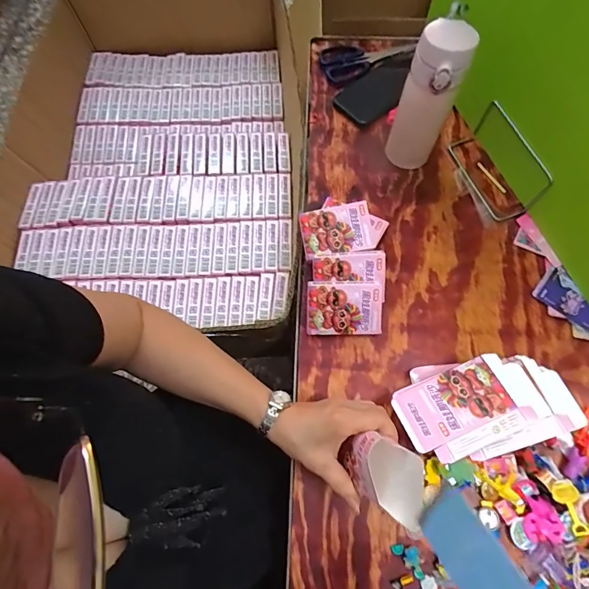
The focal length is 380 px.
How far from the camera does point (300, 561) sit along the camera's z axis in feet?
1.358

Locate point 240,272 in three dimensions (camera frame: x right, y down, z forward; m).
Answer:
(-0.084, -0.034, 0.591)

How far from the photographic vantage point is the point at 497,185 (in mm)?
578

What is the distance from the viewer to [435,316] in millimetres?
508

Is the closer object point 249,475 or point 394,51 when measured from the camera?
point 249,475

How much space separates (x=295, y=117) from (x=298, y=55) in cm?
37.7

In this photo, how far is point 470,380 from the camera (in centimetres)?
43.2

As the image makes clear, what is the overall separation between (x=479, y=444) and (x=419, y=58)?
0.432m

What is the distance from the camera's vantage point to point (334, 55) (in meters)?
0.654

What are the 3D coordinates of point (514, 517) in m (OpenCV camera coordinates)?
(0.244, 0.246, 0.419)

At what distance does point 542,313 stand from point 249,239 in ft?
1.424

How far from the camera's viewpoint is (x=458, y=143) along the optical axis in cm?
59.9

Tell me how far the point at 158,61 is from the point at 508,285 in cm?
83.2

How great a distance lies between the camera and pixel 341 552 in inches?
16.46

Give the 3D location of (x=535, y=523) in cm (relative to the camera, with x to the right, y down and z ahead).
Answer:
(26.3, 24.9, 41.3)

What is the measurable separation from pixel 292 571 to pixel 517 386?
0.320m

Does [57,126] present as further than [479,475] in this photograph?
Yes

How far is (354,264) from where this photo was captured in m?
0.482

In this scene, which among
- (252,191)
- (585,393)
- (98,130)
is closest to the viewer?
(585,393)

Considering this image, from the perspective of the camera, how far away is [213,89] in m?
0.803

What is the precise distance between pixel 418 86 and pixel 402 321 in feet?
0.967

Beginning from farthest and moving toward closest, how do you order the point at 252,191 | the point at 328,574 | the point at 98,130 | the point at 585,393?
the point at 98,130, the point at 252,191, the point at 585,393, the point at 328,574

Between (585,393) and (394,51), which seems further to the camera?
(394,51)
